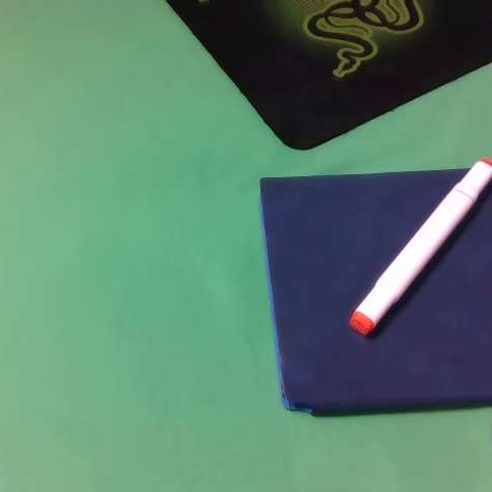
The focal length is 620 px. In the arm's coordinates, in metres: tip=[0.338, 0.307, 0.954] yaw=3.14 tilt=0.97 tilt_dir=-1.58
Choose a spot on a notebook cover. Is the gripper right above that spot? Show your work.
Notebook cover: pixel (440, 349)
Spot straight below the gripper: below the image
Offset right in the image ≈ 0.130 m
Offset up in the image ≈ 0.104 m
Image right, in the arm's axes = (cos(yaw), sin(yaw)) = (cos(3.14), sin(3.14)) = (-1.000, 0.002)
Image up, in the arm's axes = (-sin(yaw), cos(yaw)) = (-0.002, -1.000)
Move = offset right × image right + offset up × image up = 0.130 × (-1.000, 0.002) + 0.104 × (-0.002, -1.000) = (-0.130, -0.104) m
Goal = tip + move = (0.338, 0.307) + (-0.130, -0.104) = (0.208, 0.203) m
Length of the move = √((-0.130)² + (-0.104)²) = 0.166 m
Lined up (within 0.02 m)? 0.166 ≥ 0.02, so no
